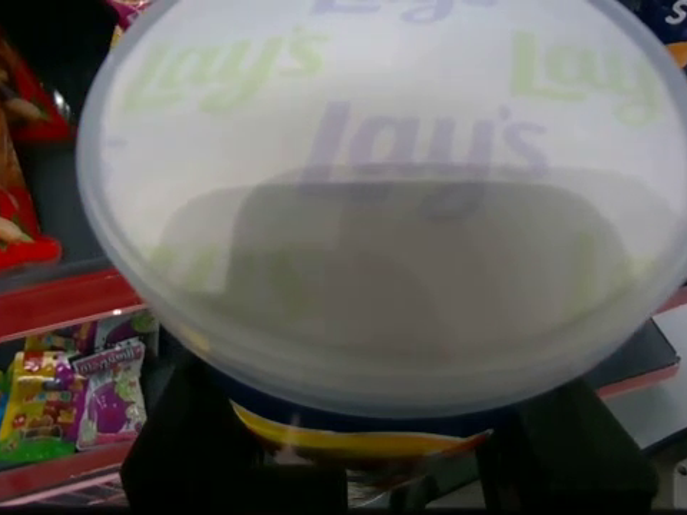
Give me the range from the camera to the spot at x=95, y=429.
It's about 0.649m away.
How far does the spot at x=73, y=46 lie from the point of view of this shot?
Looks like 0.481m.
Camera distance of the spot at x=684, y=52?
I'd say 0.365m.
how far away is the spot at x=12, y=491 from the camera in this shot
The depth is 0.626m.
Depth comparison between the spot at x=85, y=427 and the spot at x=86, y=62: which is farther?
It would be the spot at x=85, y=427.
